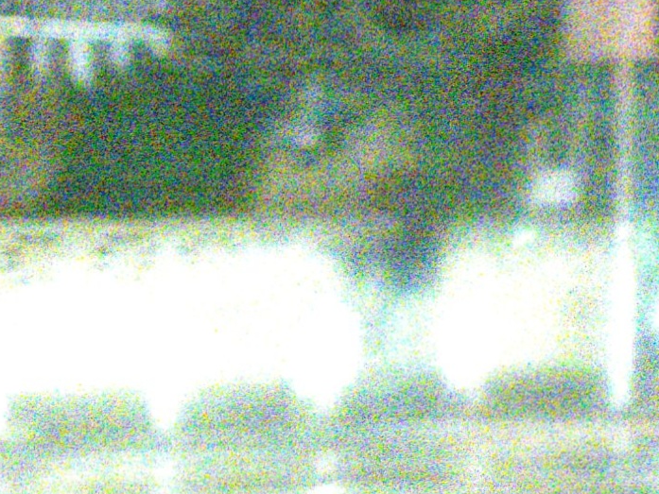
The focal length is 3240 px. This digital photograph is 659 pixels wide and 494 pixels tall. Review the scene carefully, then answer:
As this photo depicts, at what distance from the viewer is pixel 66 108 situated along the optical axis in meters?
27.2

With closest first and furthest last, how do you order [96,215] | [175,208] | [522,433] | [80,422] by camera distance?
[80,422]
[522,433]
[96,215]
[175,208]

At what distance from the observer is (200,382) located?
86.9ft

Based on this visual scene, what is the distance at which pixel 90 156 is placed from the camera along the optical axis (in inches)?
1173

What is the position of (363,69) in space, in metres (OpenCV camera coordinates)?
(0.31, -1.59, 29.18)

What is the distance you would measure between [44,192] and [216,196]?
10.6 ft

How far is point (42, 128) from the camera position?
2710 cm

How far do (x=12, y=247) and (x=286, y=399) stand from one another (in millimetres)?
2936

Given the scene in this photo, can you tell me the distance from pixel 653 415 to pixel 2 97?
632 cm

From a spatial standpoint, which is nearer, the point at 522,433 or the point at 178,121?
the point at 522,433

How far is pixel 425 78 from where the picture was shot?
91.6 ft

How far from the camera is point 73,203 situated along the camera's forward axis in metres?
29.9

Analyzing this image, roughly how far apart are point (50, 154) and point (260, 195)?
381 cm

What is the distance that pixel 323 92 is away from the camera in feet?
104

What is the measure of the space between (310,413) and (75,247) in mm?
3168

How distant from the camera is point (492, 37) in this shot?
27.5 metres

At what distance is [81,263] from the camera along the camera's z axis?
25679 mm

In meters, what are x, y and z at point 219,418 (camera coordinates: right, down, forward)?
(-0.77, 1.20, 22.68)

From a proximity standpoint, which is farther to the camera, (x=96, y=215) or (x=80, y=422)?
(x=96, y=215)

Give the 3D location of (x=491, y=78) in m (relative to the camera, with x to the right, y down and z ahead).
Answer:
(1.42, -1.47, 28.72)

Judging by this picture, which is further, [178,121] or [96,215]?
[178,121]

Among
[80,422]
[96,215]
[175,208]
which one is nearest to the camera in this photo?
[80,422]

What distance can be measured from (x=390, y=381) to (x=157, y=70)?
238 inches
